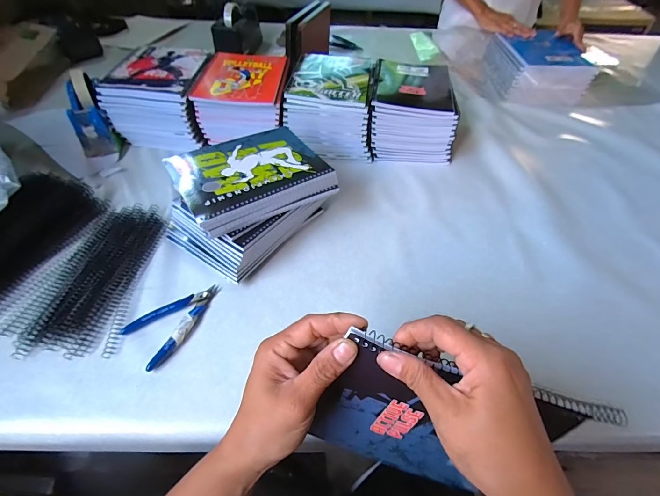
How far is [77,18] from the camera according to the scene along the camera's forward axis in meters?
0.959

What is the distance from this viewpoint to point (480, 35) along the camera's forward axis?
109.0cm

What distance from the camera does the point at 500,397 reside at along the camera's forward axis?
182 mm

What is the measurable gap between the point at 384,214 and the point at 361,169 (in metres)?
0.134

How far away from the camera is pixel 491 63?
1.020m

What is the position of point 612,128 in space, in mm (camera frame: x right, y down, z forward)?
(714, -301, 837)

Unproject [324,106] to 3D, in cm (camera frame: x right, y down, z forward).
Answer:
(-1.0, -25.4, 59.6)

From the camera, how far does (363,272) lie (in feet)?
1.628

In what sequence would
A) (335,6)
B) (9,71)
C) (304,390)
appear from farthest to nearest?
(335,6) → (9,71) → (304,390)

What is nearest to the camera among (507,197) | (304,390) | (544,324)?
(304,390)

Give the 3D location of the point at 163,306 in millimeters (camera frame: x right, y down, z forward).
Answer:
(-215, 76, 429)

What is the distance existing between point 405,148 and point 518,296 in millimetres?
342

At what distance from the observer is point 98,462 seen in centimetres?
104.3

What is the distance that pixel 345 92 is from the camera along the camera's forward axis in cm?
61.4

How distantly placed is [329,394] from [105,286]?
14.08 inches

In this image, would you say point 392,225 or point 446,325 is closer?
point 446,325

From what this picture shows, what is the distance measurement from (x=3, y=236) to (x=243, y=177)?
1.099 feet

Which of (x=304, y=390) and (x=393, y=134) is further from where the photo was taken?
(x=393, y=134)

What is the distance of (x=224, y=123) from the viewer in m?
0.628

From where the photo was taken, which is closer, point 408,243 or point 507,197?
point 408,243

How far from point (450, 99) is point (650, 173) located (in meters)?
0.459

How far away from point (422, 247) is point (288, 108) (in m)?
0.345

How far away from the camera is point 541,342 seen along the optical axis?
436 mm
